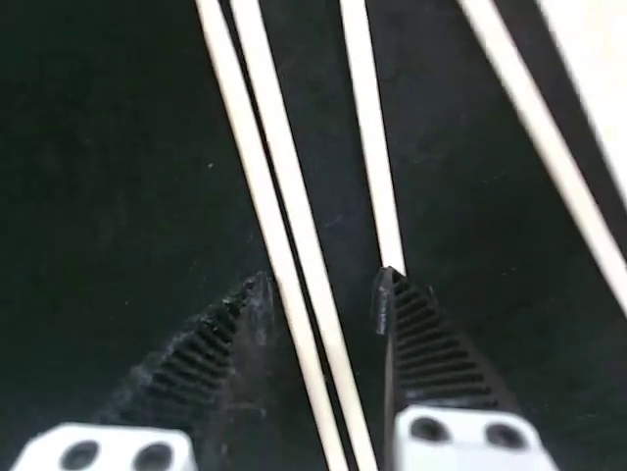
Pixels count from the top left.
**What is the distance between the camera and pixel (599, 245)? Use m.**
0.132

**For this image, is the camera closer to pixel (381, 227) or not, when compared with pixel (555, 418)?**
yes

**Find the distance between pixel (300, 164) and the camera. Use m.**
0.121

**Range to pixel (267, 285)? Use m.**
0.129

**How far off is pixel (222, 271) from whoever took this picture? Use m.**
0.129

